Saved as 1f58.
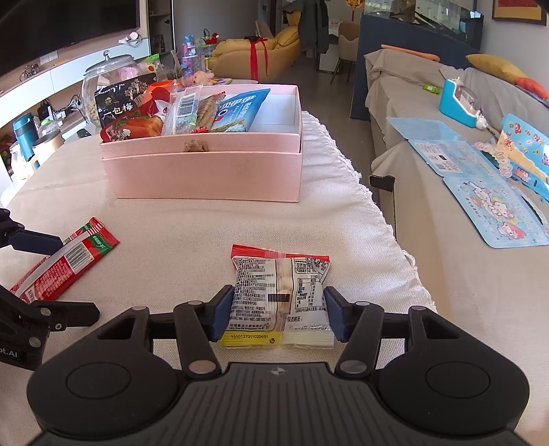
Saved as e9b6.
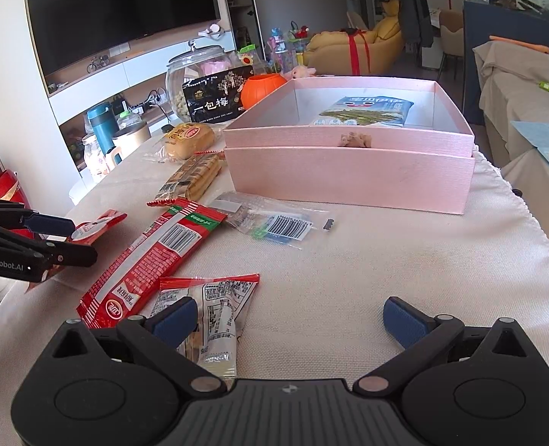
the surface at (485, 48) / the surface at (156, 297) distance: 2.0 m.
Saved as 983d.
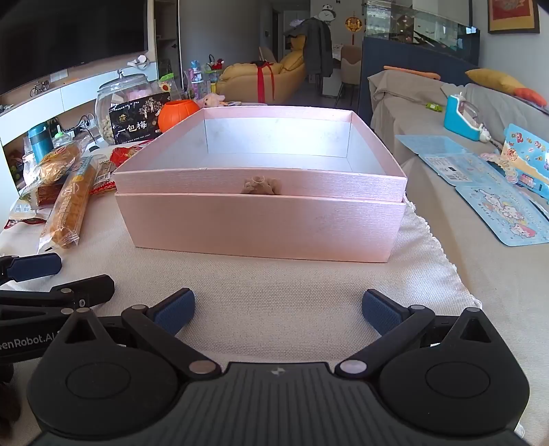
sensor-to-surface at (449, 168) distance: 0.5 m.
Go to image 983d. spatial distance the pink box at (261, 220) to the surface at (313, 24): 2.0 m.
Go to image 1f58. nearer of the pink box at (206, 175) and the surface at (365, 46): The pink box at (206, 175).
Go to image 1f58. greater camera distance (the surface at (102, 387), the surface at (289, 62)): The surface at (289, 62).
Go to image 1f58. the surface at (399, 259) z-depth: 0.2 m.
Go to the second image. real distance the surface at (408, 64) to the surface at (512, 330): 4.5 m.
